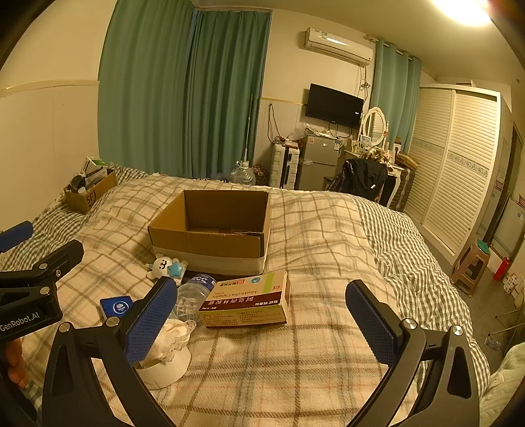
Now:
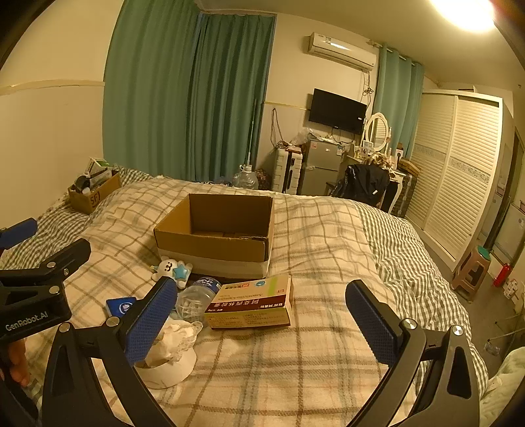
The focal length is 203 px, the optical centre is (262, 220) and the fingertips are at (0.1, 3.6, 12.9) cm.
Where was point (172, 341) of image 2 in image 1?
[165, 340]
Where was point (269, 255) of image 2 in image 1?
[265, 250]
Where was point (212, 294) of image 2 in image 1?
[206, 292]
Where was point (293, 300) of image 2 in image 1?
[289, 296]
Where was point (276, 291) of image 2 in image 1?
[271, 287]
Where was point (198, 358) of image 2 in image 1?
[192, 358]
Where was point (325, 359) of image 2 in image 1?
[324, 358]
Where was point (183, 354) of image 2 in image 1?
[176, 353]
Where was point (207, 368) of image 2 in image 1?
[203, 368]
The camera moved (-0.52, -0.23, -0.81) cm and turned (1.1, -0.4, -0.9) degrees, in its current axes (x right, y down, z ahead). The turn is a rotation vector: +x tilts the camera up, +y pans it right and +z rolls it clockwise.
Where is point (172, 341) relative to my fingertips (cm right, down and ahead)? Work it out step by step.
Same point in image 1: (165, 340)
Lens distortion: too large to triangulate
Estimated depth ≈ 15.1 cm
Right of the camera ≈ -8.3 cm
Down from the camera ≈ 11.3 cm
Offset = (right, down, depth) - fingertips = (-8.3, 11.3, 15.1) - (0.1, 3.6, 12.9) = (-8.4, 7.7, 2.2) cm
Is that point where the fingertips would close? no
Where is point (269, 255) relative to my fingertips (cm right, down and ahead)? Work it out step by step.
Same point in image 1: (265, 250)
Lens distortion: small
With the camera's turn undone = (265, 250) rotated by (-1.1, 0.4, 0.9) degrees = (266, 254)
Shift in x = 266 - 269 = -3 px, too small to triangulate
Estimated depth ≈ 37.4 cm
Right of the camera = (x - centre x) × depth / focal length = (269 - 262) × 37.4 / 203 = 1.3 cm
Down from the camera = (y - centre y) × depth / focal length = (255 - 220) × 37.4 / 203 = 6.4 cm
Offset = (right, down, depth) - fingertips = (1.3, 6.4, 37.4) - (0.1, 3.6, 12.9) = (1.2, 2.8, 24.5) cm
Is that point where the fingertips would close? no
